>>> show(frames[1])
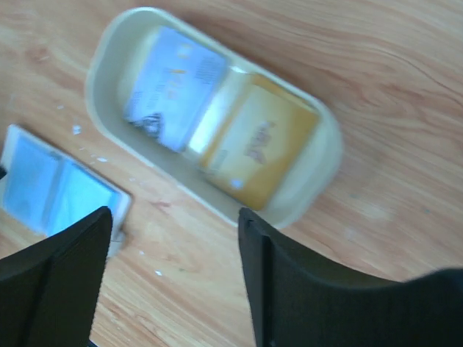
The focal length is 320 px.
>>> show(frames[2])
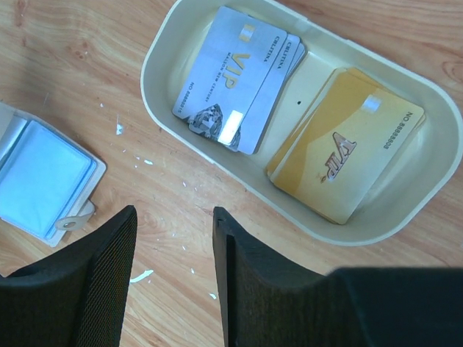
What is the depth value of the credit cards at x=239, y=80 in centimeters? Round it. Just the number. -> 23
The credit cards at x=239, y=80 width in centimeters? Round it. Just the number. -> 7
